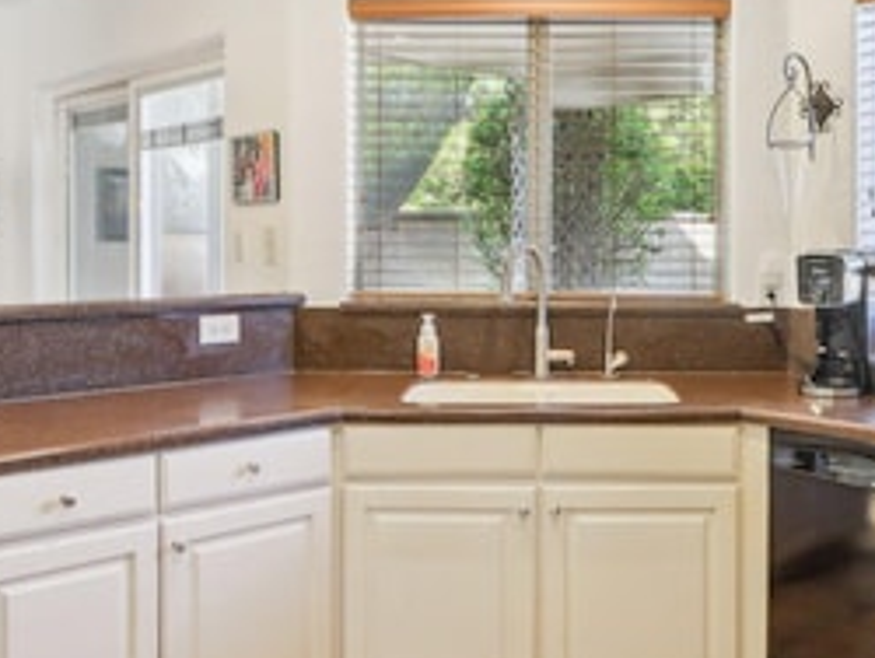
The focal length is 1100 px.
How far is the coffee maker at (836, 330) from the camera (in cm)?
287.3
